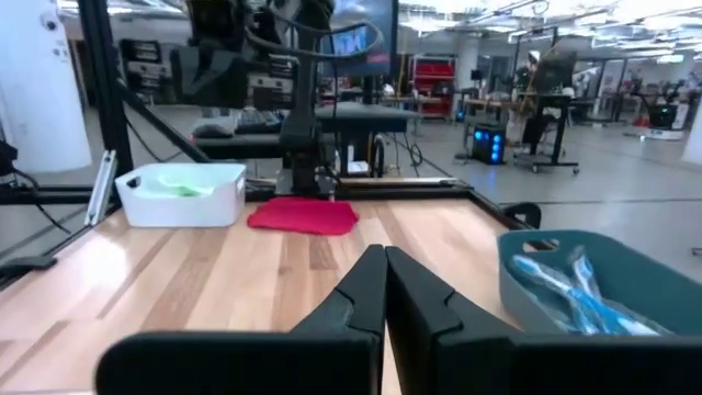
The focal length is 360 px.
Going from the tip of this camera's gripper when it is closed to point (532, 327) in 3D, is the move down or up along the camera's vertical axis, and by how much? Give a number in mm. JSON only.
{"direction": "down", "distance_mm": 112}

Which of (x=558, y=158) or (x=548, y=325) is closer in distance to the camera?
(x=548, y=325)

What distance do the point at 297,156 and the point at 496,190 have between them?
339.1cm

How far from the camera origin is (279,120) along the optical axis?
1.256m

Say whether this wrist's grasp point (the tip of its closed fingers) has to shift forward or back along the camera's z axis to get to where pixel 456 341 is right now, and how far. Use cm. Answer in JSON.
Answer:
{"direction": "back", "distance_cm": 5.5}

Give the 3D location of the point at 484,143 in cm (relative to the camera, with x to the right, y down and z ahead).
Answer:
(182.4, -75.6, 486.6)

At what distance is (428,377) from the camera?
0.062 metres

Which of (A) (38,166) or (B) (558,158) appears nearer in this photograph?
(A) (38,166)

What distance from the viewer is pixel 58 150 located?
3545 millimetres

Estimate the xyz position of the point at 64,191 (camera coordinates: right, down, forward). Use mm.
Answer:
(-587, -14, 720)

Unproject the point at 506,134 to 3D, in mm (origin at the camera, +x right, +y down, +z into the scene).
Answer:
(2069, -853, 4730)

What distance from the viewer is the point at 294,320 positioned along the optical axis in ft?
1.248

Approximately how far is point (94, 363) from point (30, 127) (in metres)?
4.252

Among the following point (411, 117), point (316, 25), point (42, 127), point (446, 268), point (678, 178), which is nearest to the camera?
point (446, 268)

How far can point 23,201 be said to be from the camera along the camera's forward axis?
69.0cm

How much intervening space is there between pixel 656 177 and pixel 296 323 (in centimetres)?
538.3

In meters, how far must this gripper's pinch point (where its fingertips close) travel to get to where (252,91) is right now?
0.338

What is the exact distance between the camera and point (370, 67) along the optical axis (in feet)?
3.573

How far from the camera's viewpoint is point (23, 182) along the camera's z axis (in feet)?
2.367

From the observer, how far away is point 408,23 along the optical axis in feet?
18.172

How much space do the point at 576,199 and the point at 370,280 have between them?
4046mm

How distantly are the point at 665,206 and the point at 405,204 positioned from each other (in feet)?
12.485

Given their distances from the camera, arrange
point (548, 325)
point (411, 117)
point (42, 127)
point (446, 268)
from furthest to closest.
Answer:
point (42, 127) → point (411, 117) → point (446, 268) → point (548, 325)

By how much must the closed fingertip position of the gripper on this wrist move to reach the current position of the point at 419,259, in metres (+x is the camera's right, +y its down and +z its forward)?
(0.090, 0.071, 0.412)

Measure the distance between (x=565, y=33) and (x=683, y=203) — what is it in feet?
10.539

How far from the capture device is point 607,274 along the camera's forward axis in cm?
40.8

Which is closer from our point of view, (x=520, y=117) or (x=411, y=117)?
(x=411, y=117)
